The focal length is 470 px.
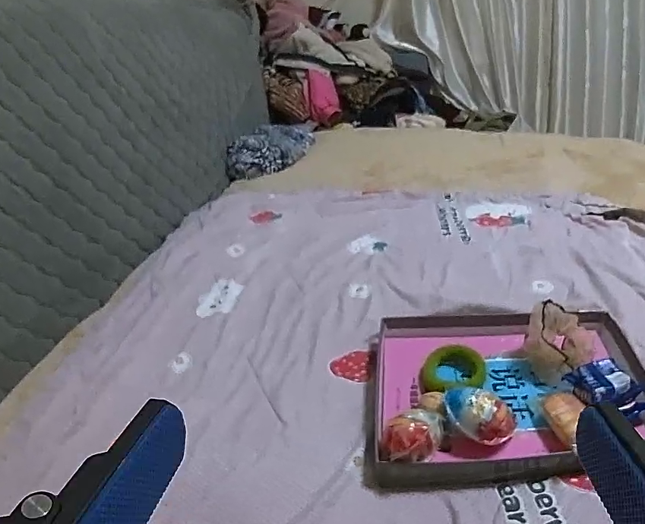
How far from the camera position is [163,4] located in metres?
1.115

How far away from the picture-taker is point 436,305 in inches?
24.46

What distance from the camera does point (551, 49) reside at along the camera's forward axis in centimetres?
229.0

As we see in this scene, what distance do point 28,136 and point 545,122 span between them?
105.19 inches

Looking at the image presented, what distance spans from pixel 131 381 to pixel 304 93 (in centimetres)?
151.6

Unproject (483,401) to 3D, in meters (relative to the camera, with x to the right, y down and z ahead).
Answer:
(0.148, 0.131, 0.407)

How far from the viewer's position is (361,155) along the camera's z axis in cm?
141.7

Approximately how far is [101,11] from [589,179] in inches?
49.41

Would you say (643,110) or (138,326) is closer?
(138,326)

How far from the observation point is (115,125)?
2.776 ft

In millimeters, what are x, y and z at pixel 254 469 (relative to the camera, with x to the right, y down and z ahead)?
(-68, 195, 411)

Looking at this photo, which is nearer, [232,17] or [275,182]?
[275,182]

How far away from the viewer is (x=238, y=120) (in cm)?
145.6

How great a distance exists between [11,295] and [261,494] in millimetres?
457

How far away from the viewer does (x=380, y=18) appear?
95.05 inches

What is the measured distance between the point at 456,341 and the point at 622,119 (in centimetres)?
269.1

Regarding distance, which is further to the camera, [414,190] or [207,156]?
[207,156]

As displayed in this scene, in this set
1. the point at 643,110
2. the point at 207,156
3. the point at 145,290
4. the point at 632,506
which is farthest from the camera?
the point at 643,110

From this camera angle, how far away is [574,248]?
2.368ft

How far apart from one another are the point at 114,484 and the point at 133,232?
87.6 cm

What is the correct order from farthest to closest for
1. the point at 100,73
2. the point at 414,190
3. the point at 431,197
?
the point at 414,190
the point at 431,197
the point at 100,73

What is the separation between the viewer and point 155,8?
1.049 metres

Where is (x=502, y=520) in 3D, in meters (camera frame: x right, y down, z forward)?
(0.149, 0.225, 0.339)
